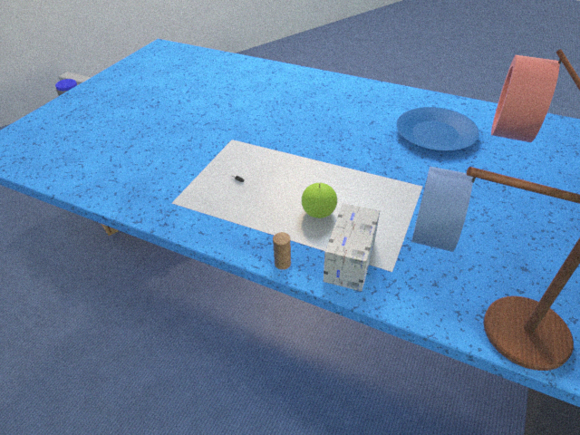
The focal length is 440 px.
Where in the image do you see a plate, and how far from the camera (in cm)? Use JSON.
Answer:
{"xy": [438, 129], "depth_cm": 109.0}

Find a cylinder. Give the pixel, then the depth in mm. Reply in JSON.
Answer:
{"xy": [282, 250], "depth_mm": 743}

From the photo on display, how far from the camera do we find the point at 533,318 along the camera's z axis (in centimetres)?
64.3

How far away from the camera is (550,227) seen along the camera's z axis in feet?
2.759

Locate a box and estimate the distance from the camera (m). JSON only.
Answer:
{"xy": [351, 246], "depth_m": 0.710}

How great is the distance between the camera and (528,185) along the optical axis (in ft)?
1.563

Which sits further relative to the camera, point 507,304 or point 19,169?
point 19,169

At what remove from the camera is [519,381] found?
644mm

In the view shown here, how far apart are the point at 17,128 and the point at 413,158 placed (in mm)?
1010

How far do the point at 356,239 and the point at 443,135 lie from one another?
498mm

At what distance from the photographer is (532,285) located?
0.743m

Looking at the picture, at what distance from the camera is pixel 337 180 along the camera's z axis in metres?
0.957

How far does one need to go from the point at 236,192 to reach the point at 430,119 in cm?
54.6

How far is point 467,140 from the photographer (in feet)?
3.391

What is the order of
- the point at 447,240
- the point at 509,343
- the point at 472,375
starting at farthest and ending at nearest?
the point at 472,375 > the point at 509,343 > the point at 447,240

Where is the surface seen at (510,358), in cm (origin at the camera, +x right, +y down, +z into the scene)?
(32.3, 20.6, 63.9)

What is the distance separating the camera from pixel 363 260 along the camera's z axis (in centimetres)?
68.9

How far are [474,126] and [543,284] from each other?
46.5cm

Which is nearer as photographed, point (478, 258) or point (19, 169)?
point (478, 258)

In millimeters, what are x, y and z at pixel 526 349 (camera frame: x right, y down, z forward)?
(349, 194, 643)
